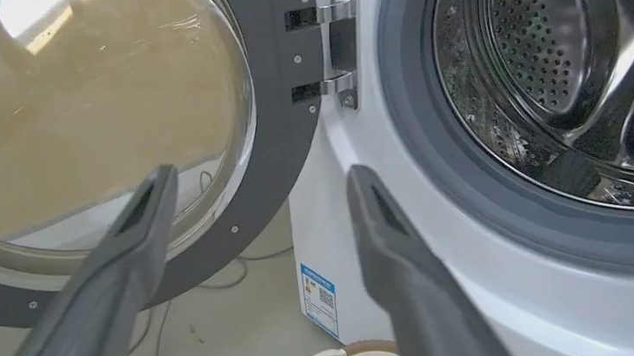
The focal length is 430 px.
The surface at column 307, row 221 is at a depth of 23.9 inches.
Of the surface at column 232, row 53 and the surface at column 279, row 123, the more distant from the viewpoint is the surface at column 279, row 123.
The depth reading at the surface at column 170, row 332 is 29.1 inches.
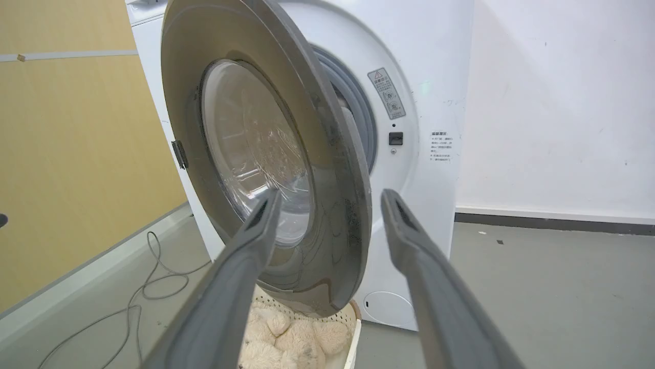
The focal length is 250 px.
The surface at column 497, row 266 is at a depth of 29.8 inches.
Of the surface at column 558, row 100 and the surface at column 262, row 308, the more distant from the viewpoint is the surface at column 558, row 100.
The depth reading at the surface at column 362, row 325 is 24.8 inches.
